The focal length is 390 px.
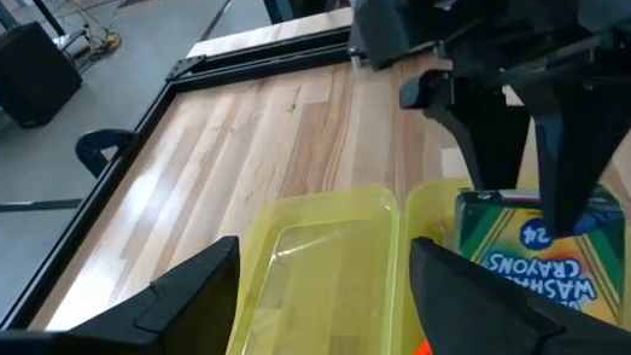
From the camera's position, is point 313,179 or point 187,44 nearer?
point 313,179

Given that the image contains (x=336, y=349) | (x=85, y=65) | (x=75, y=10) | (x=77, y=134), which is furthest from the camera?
(x=75, y=10)

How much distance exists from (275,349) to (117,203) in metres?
0.308

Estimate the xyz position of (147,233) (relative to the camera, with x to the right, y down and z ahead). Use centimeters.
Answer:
(-18.9, 6.3, 42.7)

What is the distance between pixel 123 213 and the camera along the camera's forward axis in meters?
0.468

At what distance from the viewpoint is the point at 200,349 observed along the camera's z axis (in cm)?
7.2

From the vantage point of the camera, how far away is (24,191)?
2378 mm

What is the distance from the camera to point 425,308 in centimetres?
9.6

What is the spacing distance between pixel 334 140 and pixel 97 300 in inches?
11.88

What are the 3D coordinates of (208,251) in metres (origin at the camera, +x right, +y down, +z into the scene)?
(-0.026, 0.018, 0.092)

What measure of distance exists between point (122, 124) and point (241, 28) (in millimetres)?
1269

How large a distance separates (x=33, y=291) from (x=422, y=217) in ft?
1.320

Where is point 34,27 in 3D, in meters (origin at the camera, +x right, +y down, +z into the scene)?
(-2.179, -1.165, 2.924)

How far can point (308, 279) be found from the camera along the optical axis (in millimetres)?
329

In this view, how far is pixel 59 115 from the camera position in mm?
3052

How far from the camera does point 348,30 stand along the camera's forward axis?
0.597 meters

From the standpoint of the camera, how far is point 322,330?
0.965ft

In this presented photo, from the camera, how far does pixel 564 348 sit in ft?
0.184

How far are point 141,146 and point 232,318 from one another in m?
0.527

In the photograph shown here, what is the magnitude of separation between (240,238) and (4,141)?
3595mm

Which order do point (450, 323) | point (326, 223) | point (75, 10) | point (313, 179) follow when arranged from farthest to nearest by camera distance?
point (75, 10), point (313, 179), point (326, 223), point (450, 323)

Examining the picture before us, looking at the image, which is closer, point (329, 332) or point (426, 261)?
point (426, 261)

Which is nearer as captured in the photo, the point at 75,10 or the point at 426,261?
the point at 426,261
